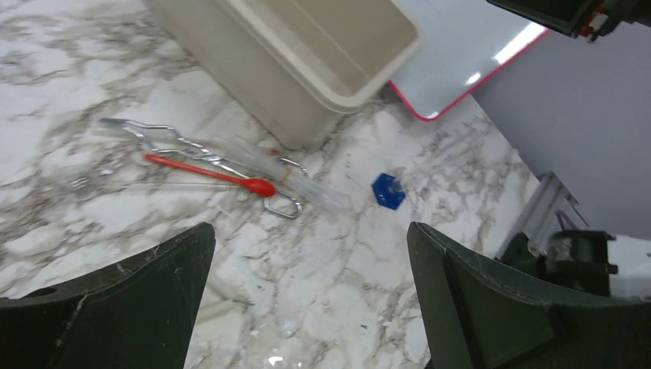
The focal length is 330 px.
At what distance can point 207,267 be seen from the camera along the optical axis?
0.464 ft

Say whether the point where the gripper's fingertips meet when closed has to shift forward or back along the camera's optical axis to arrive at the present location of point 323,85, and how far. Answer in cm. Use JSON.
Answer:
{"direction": "forward", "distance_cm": 16.0}

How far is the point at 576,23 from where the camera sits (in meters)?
0.236

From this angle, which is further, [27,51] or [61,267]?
[27,51]

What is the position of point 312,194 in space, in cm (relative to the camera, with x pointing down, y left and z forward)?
(0.7, 2.0, 41.5)

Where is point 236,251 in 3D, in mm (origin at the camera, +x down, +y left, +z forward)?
(69, 100, 362)

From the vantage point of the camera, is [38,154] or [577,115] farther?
[577,115]

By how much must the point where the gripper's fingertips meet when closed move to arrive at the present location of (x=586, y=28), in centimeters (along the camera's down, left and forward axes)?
(-13.5, -19.5, 9.0)

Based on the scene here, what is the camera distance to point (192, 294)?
123 mm

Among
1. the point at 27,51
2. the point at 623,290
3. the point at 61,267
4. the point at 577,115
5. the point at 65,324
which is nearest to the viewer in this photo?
the point at 65,324

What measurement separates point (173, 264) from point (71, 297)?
0.040 metres

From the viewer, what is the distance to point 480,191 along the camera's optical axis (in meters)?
0.589

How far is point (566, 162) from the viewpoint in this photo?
67.7 centimetres

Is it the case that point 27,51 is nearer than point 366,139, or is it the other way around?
point 27,51

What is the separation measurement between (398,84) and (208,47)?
29.8 cm

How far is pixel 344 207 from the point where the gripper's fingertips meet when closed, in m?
0.299

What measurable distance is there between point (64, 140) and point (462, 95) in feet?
1.708

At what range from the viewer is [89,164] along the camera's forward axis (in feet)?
1.080

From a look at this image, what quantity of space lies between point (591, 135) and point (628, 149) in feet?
0.198

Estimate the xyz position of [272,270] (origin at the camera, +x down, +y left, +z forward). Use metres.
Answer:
(0.092, 0.063, 0.373)

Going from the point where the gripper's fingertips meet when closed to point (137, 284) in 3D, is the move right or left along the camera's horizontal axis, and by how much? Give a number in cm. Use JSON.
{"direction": "left", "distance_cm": 4.3}

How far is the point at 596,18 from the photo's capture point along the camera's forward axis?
23.3cm

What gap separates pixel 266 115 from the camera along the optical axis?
15.97 inches

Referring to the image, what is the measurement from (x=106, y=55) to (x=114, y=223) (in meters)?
0.200

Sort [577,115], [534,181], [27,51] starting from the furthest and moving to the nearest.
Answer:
[534,181] → [577,115] → [27,51]

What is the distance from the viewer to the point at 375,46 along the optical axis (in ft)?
1.529

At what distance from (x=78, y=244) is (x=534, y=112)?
771 mm
